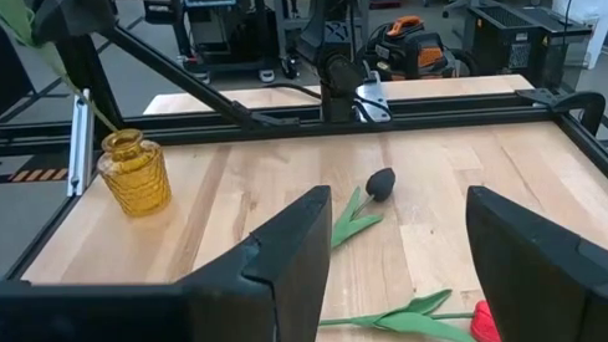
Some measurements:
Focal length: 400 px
How long is the yellow vase? Measure in inches. Just the number. 4.2
Which one's nearer, the yellow vase or the red flower near (483, 325)? red flower
